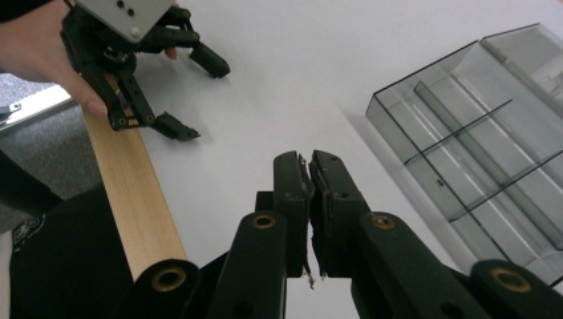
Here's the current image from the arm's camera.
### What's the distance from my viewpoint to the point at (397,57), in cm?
Around 32.1cm

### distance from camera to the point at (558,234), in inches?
Around 9.4in

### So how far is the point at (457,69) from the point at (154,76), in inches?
Around 12.9in

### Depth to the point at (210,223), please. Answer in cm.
Around 25.8cm

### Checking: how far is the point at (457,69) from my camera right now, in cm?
Around 30.3cm

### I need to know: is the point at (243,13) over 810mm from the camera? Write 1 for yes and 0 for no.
0

